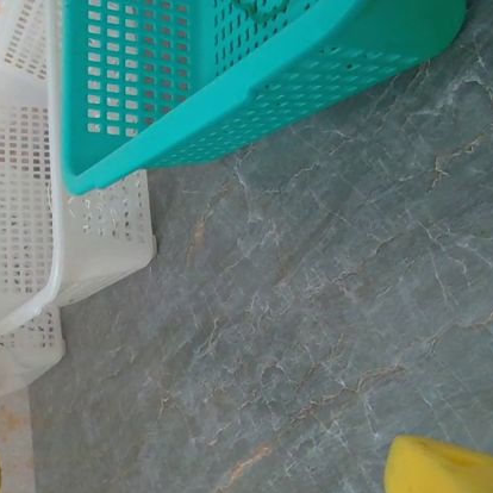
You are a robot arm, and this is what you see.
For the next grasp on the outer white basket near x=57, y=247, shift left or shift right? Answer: To center on the outer white basket near x=57, y=247, the arm must translate left.
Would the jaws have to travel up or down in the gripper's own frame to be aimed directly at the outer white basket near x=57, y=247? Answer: For pointing at the outer white basket near x=57, y=247, the required vertical shift in the end effector's frame is down.
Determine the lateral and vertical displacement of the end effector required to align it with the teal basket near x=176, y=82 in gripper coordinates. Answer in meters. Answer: The alignment correction needed for the teal basket near x=176, y=82 in the gripper's own frame is 0.01 m left and 0.05 m up.
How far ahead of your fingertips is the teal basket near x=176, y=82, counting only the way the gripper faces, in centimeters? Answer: Only counting the approach direction, the teal basket near x=176, y=82 is forward of the fingertip plane by 32 cm.
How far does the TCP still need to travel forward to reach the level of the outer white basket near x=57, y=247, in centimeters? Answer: Measured along the approach axis, the fingertips are short of the outer white basket near x=57, y=247 by 24 cm.
